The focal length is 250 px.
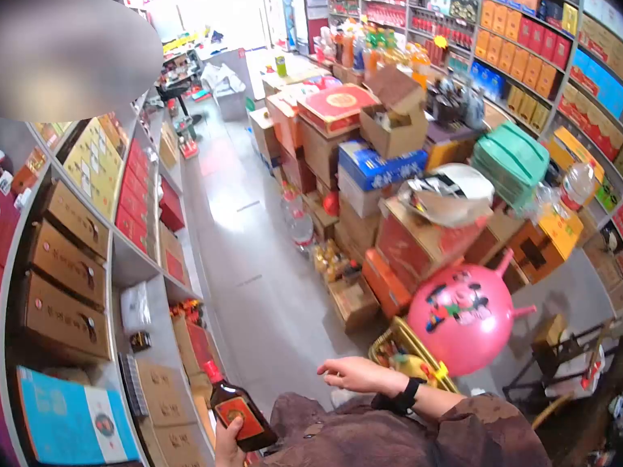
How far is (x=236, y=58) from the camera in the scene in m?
2.353

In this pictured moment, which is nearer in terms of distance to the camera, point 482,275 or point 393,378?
point 393,378

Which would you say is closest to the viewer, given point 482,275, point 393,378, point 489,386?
point 393,378

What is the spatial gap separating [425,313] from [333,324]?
0.826 m

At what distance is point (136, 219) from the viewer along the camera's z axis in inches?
36.86

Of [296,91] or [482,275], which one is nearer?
[482,275]

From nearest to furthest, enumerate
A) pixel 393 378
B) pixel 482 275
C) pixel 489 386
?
1. pixel 393 378
2. pixel 482 275
3. pixel 489 386

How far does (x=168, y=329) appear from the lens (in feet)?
2.733

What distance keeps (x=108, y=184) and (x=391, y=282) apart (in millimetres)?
1253

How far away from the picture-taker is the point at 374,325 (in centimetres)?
129.9

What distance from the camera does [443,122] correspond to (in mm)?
904

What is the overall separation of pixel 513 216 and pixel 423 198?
60.8 cm

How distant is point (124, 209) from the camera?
0.863 m

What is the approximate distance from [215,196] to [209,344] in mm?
1446

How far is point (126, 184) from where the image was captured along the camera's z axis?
3.046ft

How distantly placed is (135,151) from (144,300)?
35.10 inches

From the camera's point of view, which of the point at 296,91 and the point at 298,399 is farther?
the point at 296,91

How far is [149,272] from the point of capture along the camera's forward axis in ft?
3.035

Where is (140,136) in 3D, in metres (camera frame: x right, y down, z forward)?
(-1.165, -0.659, 1.310)

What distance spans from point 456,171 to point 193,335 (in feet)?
4.352

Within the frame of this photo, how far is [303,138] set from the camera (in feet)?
3.822

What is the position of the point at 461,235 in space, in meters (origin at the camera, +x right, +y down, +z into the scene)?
(0.495, 0.008, 0.718)

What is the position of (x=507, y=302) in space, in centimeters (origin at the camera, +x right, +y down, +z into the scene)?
(62.6, 22.1, 59.1)
